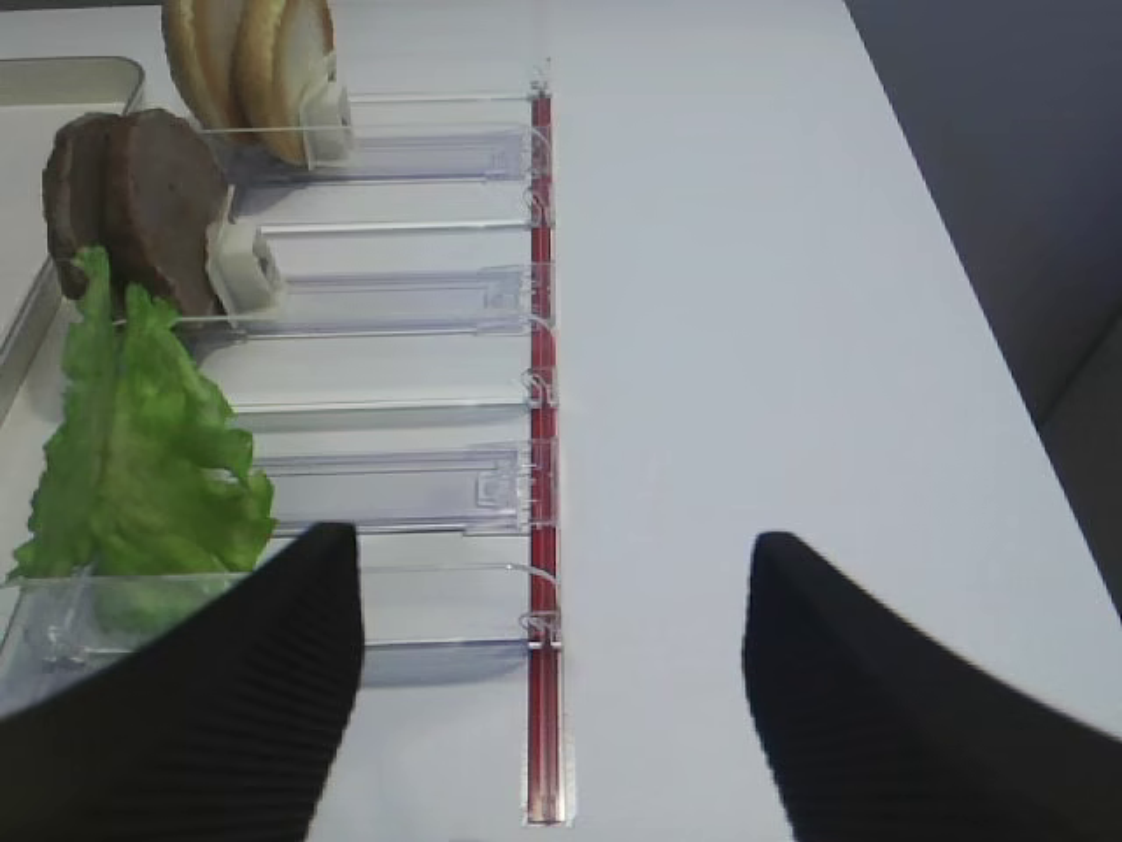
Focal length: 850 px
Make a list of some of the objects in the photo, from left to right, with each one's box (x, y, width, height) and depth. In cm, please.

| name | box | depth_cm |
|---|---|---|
| metal tray | [0, 58, 146, 365] | 50.0 |
| green lettuce leaf | [12, 249, 263, 330] | 27.6 |
| brown burger patty | [42, 112, 79, 188] | 31.6 |
| brown burger patty | [103, 109, 125, 209] | 33.5 |

